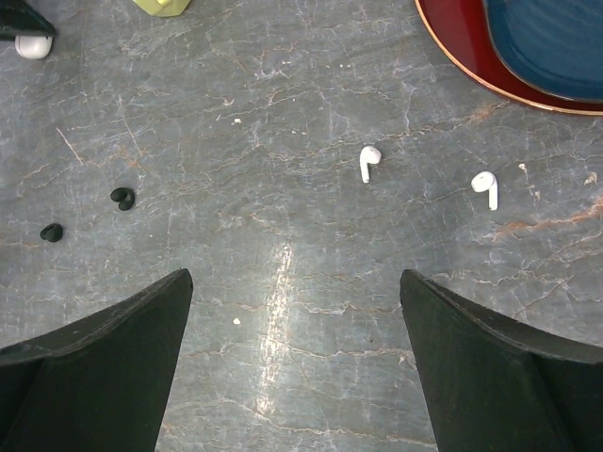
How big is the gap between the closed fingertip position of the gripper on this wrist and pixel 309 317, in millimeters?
200

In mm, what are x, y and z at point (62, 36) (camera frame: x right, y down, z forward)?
(-307, -247, 472)

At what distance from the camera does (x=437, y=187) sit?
0.315 m

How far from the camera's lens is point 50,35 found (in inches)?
18.08

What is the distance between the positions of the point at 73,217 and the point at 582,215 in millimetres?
515

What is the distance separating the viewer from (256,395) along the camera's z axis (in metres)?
0.347

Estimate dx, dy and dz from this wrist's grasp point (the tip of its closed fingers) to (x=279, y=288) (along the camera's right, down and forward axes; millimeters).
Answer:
(-18, 38, 201)

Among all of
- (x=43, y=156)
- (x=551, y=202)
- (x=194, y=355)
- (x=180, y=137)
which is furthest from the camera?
(x=43, y=156)

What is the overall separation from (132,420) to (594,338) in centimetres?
31.7

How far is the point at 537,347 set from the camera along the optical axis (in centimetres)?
7.1

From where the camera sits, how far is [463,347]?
9.3 centimetres

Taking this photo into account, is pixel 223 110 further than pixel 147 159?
No

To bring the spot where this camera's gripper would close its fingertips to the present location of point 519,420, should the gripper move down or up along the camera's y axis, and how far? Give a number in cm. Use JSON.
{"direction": "down", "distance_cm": 1.7}

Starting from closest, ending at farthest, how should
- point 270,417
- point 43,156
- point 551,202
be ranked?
point 551,202 < point 270,417 < point 43,156

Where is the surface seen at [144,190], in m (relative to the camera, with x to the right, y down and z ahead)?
(-0.173, -0.040, 0.409)

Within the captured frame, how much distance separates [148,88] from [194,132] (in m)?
0.088

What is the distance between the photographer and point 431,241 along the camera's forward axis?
31.2cm

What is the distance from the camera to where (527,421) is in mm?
68

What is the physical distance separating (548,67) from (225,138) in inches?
11.39

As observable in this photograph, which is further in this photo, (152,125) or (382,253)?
(152,125)

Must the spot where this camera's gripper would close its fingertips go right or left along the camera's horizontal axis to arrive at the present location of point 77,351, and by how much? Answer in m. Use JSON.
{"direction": "left", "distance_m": 0.043}

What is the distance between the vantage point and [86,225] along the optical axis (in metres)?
0.430

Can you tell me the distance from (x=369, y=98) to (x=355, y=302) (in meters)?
0.187

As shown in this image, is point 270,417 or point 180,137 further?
point 180,137

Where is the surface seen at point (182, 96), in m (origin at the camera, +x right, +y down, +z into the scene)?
(-0.130, -0.144, 0.405)

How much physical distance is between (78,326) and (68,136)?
1.482ft

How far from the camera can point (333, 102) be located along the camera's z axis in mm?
351
